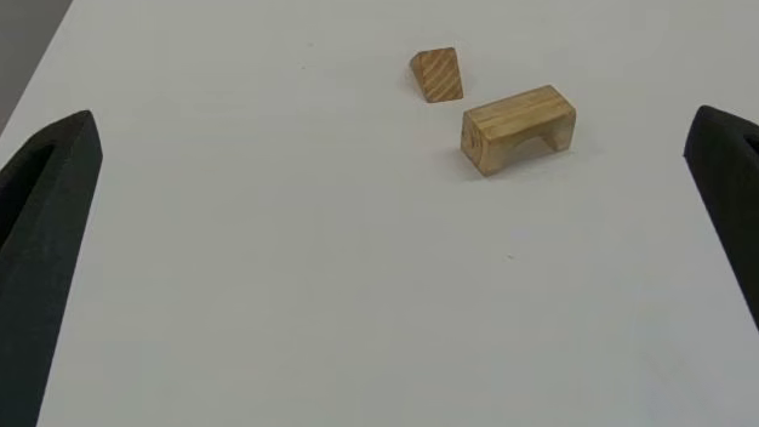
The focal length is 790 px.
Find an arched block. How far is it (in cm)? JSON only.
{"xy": [518, 127], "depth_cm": 44.6}
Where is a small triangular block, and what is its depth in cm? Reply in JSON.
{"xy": [437, 75], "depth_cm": 51.2}
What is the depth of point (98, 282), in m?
0.410
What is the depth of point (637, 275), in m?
0.402
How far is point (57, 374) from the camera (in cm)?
36.8
